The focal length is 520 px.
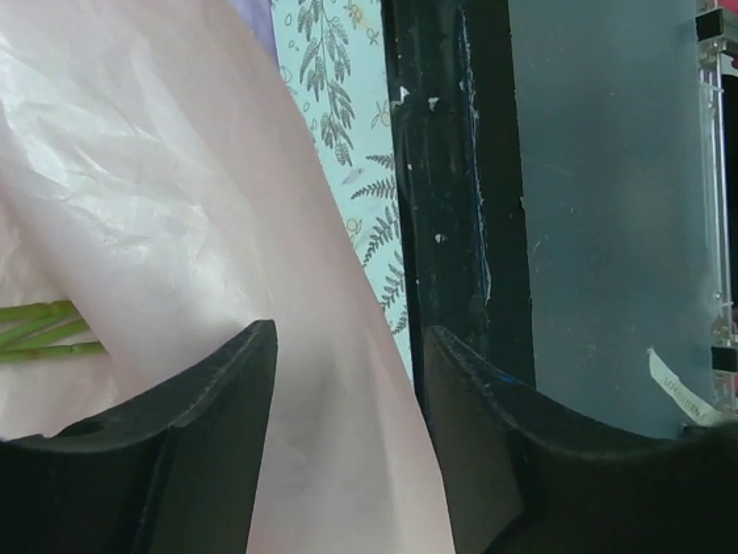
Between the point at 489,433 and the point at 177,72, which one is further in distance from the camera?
the point at 177,72

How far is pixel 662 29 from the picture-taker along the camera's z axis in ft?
1.861

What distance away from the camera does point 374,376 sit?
183 mm

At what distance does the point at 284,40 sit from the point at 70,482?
0.902ft

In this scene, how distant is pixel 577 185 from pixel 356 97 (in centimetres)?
24.5

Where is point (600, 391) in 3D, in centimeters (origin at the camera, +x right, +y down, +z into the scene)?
(21.6, 10.7, 48.6)

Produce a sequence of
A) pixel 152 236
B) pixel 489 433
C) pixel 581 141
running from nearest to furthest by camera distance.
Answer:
pixel 489 433 < pixel 152 236 < pixel 581 141

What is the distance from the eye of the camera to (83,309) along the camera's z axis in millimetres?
148

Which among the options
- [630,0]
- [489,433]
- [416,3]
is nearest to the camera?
[489,433]

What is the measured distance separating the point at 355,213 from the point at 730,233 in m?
0.748

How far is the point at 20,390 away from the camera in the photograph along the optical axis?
0.662 ft

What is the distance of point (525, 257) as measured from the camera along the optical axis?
1.349 ft

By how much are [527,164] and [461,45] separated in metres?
0.107

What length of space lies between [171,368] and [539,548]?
0.118m

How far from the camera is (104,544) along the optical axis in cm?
5.5

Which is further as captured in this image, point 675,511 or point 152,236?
point 152,236

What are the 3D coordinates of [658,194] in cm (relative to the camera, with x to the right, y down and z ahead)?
(31.1, -8.8, 55.8)

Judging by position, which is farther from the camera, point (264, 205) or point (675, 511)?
point (264, 205)

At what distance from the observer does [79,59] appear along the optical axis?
5.52 inches

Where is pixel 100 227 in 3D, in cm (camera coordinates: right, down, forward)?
(-7.4, -1.4, 13.9)

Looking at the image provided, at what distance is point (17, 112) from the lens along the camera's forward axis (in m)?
0.130

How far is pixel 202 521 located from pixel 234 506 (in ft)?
0.074

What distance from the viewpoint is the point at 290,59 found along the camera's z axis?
27.8cm
